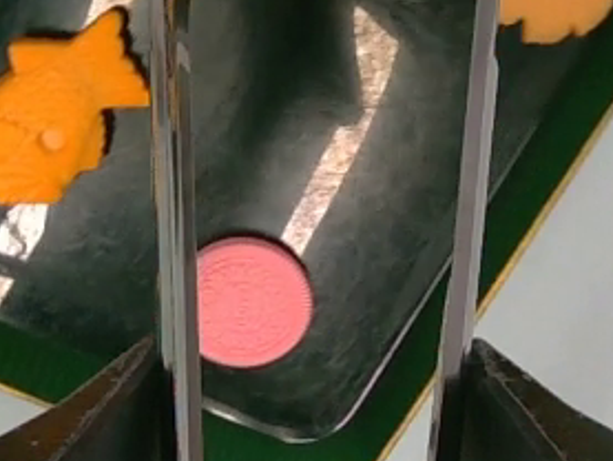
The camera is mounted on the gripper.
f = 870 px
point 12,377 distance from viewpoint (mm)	273
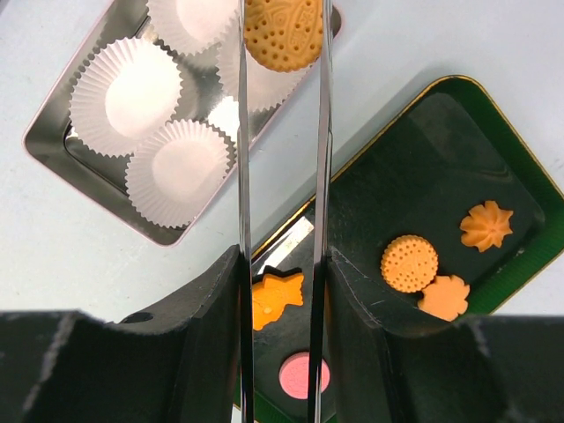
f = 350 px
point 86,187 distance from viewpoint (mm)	226
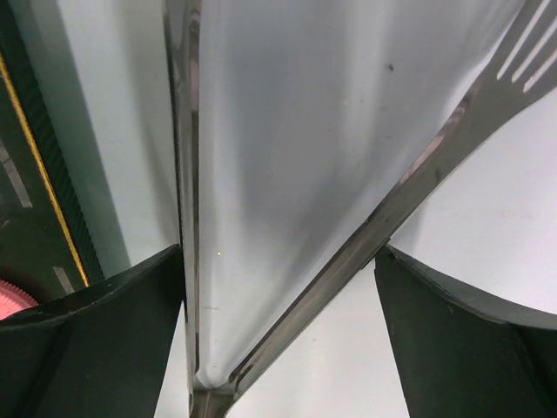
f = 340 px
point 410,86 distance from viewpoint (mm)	113
